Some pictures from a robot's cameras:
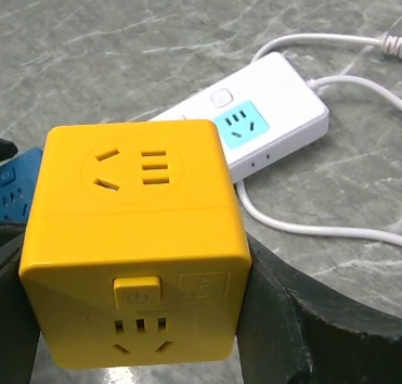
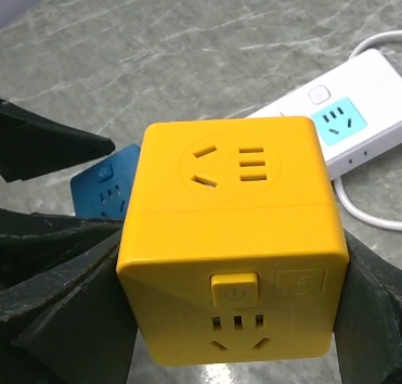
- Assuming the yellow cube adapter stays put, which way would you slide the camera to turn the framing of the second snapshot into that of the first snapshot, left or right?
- right
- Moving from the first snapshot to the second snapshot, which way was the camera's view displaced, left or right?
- left
